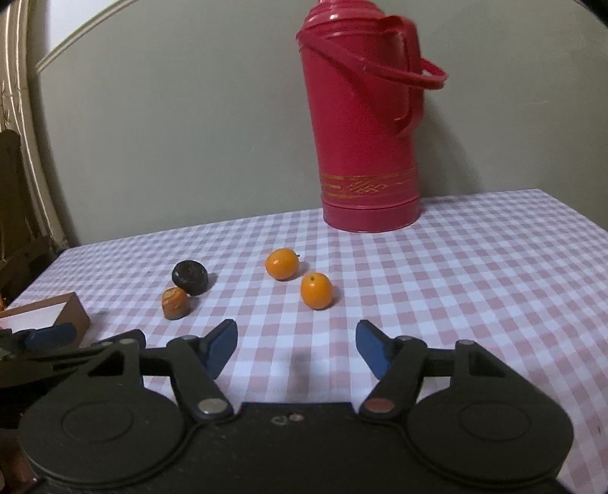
1. How wide is the small orange fruit at pixel (315, 288), so I know how far to open the claw?
2.7 centimetres.
2. The small orange fruit at pixel (315, 288) and the tall red thermos flask: which one is nearer to the camera?
The small orange fruit.
